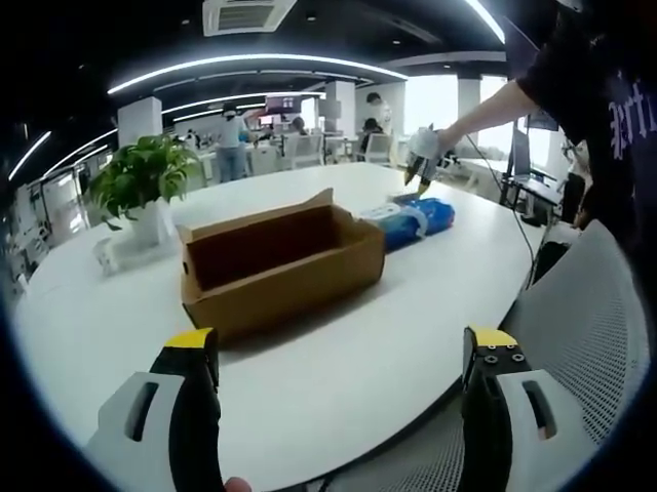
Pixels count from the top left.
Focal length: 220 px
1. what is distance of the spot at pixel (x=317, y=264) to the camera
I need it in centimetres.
The camera is separated from the spot at pixel (x=317, y=264) by 26.8 cm.
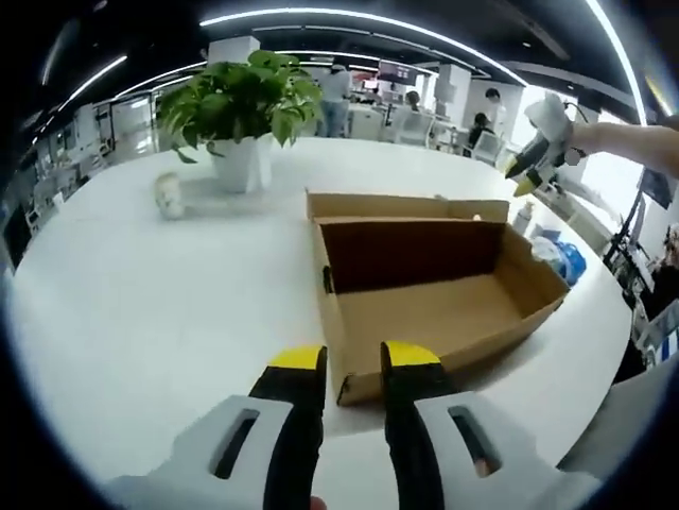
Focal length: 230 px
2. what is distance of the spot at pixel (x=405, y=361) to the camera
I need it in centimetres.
The camera is separated from the spot at pixel (x=405, y=361) by 8.8 cm.
